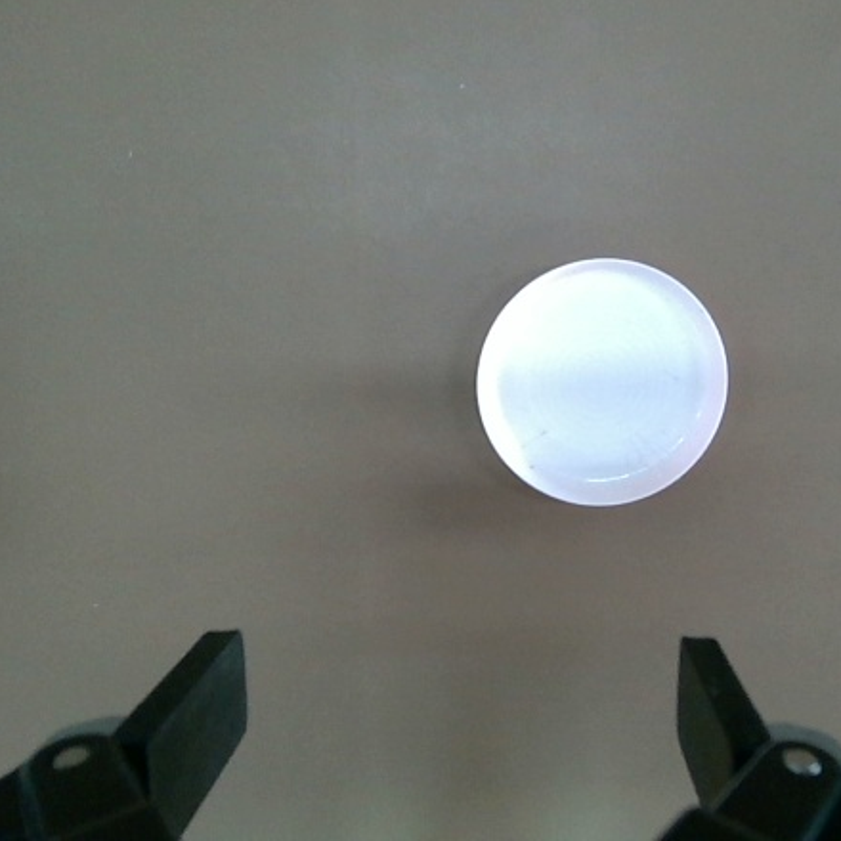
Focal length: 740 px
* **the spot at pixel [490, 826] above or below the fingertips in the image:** Below.
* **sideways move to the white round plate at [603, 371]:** Right 0.079 m.
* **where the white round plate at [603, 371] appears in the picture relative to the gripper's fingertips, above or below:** Above.
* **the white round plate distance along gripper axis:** 0.395 m.
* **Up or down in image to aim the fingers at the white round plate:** Up.
